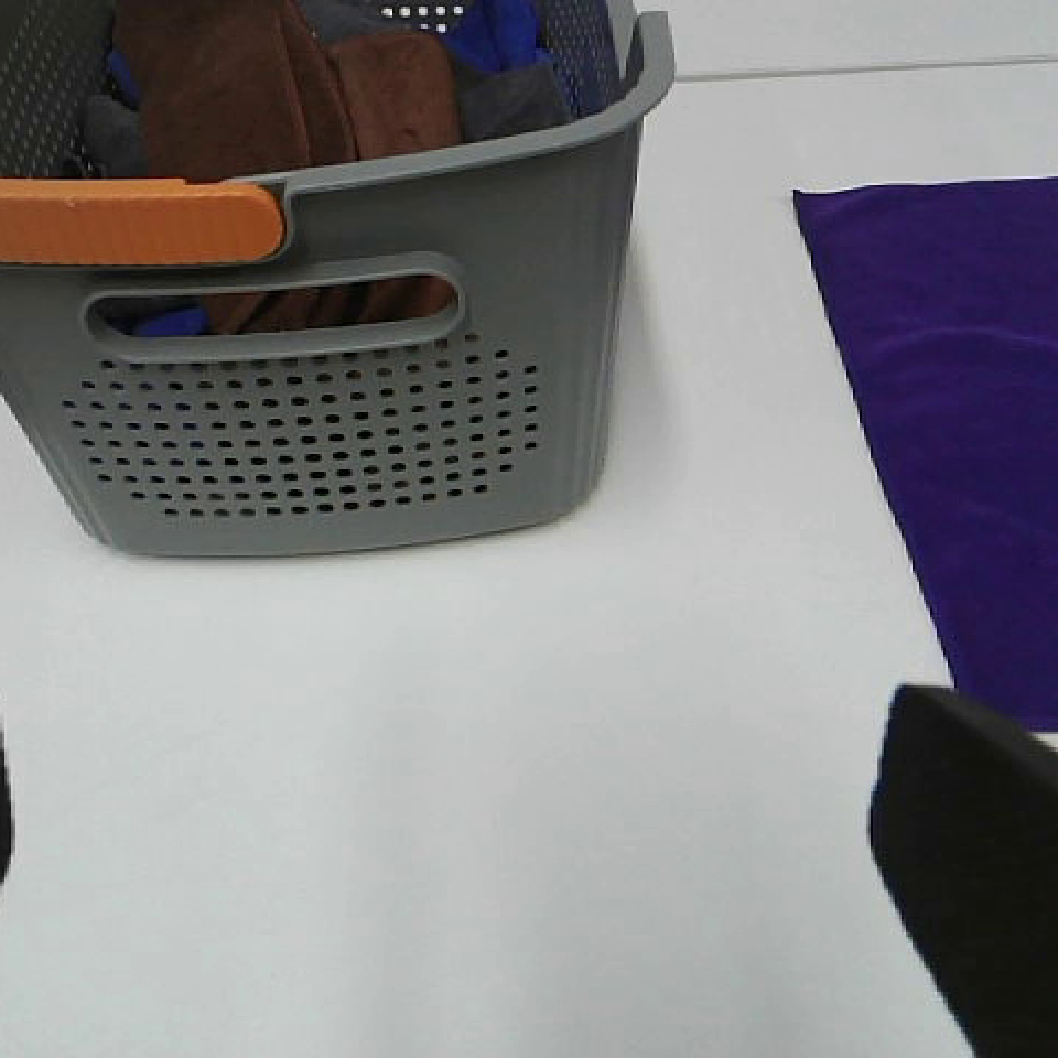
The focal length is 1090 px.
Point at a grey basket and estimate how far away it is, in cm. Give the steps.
Location: (450, 424)
Edge pixels: (48, 470), (629, 226)
Apparent size = sqrt((629 - 48)^2 + (470 - 226)^2) = 630 px
True size ≈ 24.4 cm
Distance = focal length * true size / apparent size = 1090 * 24.4 / 630 = 42.2 cm
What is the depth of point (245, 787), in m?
0.41
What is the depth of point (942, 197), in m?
0.61
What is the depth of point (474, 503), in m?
0.46
